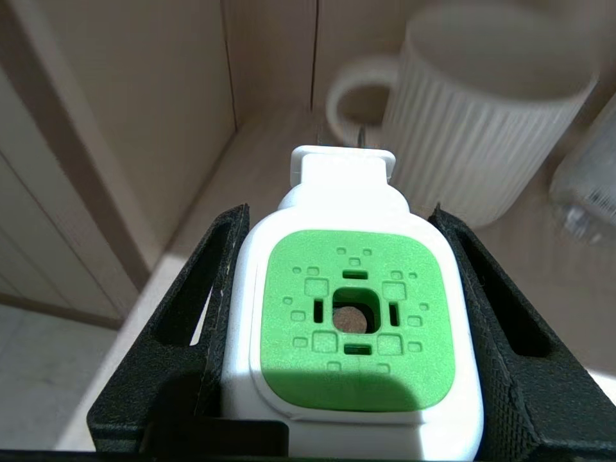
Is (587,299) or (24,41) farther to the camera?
(587,299)

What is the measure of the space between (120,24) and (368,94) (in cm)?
16.8

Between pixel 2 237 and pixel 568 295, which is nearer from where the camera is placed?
pixel 568 295

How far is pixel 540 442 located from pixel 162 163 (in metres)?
0.192

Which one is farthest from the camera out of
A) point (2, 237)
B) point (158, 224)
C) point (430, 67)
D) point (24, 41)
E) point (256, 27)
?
point (2, 237)

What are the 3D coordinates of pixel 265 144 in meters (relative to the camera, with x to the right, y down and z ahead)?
(-0.029, -0.060, 0.290)

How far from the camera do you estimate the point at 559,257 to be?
0.244 metres

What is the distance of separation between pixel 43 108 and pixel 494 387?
15.5 centimetres

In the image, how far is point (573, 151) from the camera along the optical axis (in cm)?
24.7

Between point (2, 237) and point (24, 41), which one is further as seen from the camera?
point (2, 237)

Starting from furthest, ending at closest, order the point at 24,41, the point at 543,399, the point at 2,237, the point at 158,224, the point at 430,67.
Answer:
the point at 2,237 → the point at 158,224 → the point at 430,67 → the point at 24,41 → the point at 543,399

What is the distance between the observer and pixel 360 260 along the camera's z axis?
9.3 cm

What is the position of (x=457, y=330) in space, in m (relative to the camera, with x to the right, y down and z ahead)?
(0.031, 0.021, 0.087)

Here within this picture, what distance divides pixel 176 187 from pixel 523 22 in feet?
0.662

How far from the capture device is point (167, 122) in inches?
8.01

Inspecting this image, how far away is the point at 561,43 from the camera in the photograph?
8.18 inches

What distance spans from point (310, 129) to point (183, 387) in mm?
248

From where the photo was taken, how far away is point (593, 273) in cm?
23.8

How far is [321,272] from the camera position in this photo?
9.1 cm

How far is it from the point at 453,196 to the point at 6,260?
88.2 centimetres

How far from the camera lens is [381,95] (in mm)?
282

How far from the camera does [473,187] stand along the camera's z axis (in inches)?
8.56

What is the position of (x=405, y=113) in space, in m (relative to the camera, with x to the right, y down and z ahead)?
(0.049, -0.060, 0.213)
